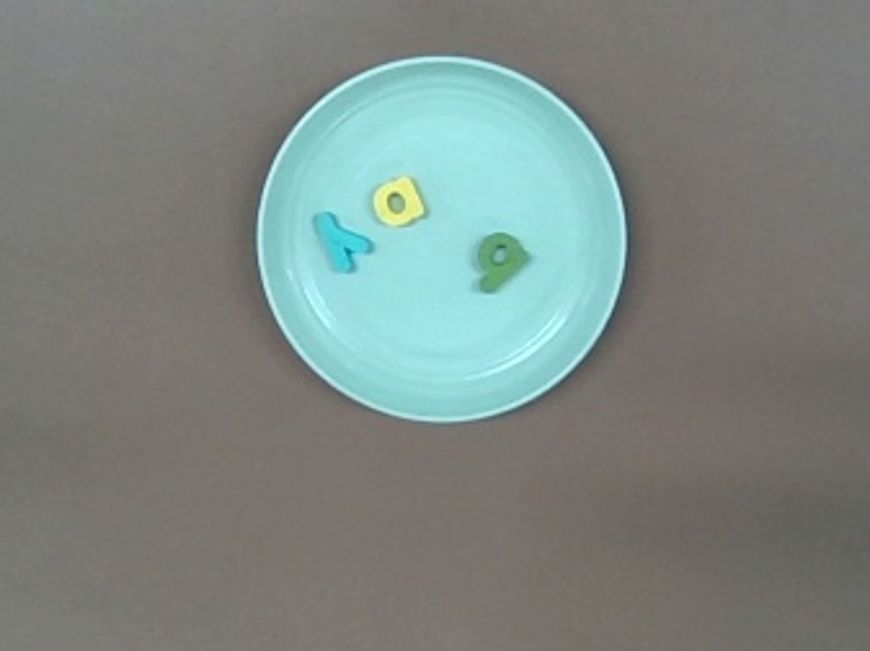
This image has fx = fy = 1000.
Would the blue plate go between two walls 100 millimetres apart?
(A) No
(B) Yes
(A)
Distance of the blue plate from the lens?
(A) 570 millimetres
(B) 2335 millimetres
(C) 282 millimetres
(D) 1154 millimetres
(A)
